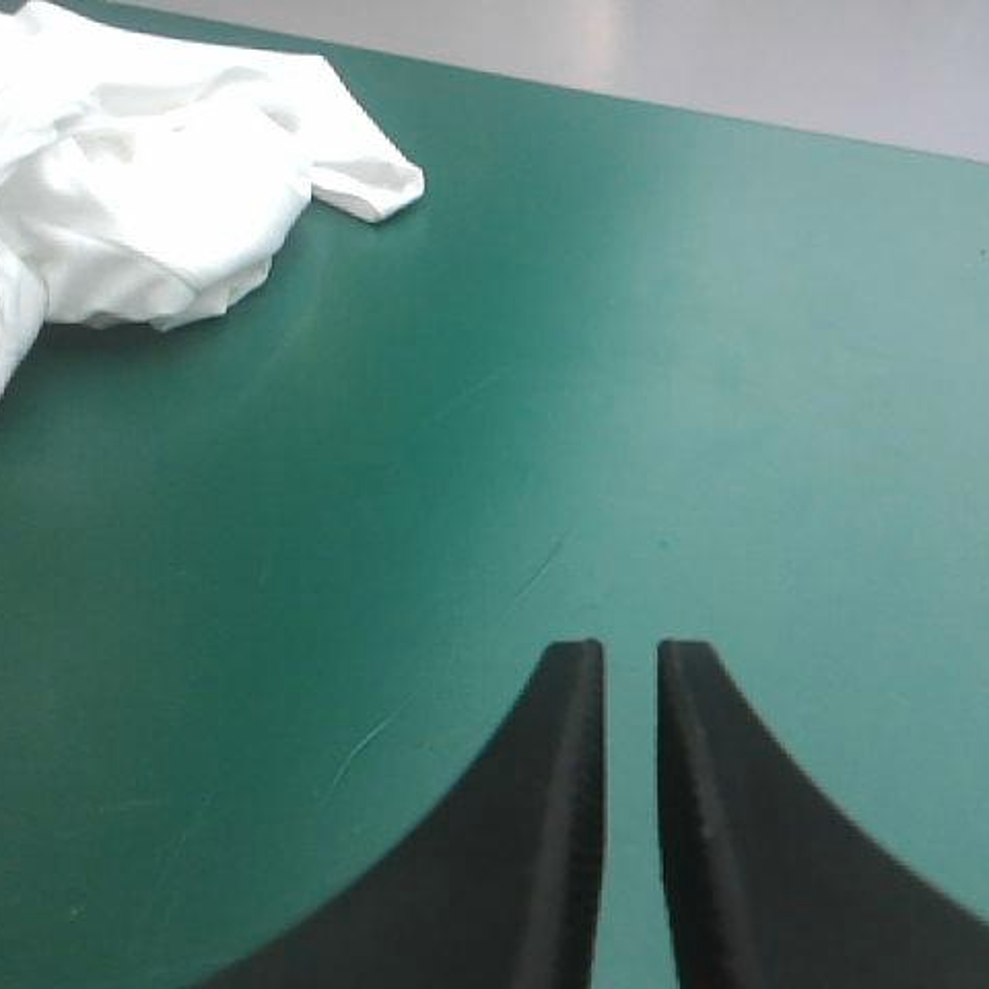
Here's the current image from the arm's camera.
Input: In your own frame, how far and which ways do you need to move to touch the T-shirt at (x=118, y=176) in centimetres?
Output: 18.6 to the left, 3.2 up, 29.0 forward
